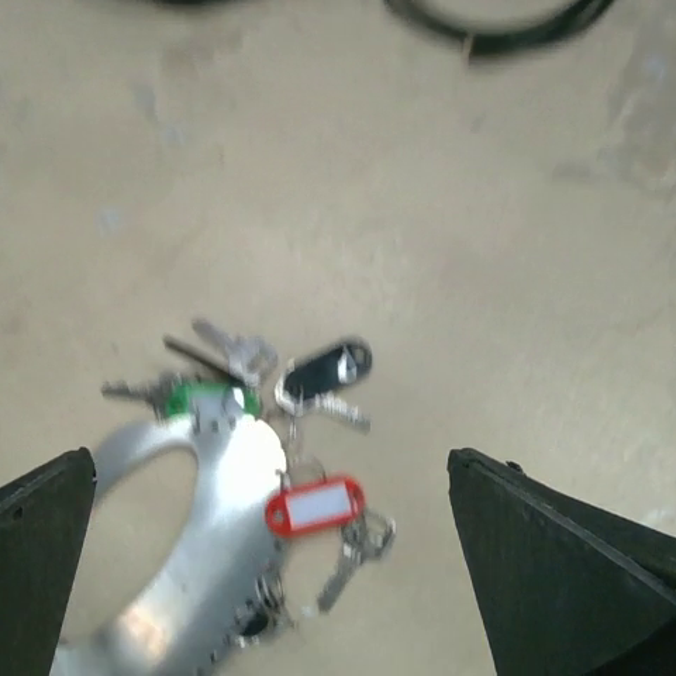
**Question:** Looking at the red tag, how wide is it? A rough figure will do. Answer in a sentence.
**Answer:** A grasp on the red tag requires a jaw opening of about 1 inch.

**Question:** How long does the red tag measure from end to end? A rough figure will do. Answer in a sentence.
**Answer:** Based on the photo, the length of the red tag is estimated at 2 inches.

